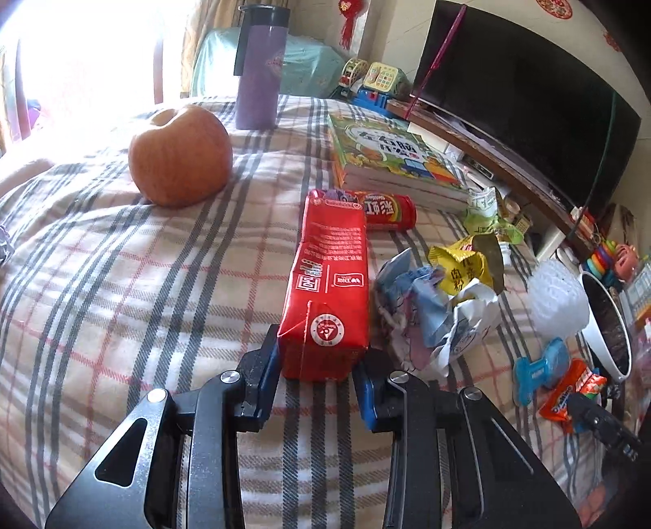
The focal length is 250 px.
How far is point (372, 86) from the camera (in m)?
1.186
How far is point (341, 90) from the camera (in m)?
1.363
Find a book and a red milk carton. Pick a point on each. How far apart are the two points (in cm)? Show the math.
Book: at (378, 156), depth ≈ 25.1 cm
Red milk carton: at (324, 326), depth ≈ 8.5 cm
Difference in the image plane ≈ 15.7 cm
Depth difference = 25.1 - 8.5 = 16.6 cm
Distance = √(difference in the image plane² + depth difference²) = √(15.7² + 16.6²) = 22.8 cm
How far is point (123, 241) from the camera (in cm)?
14.7
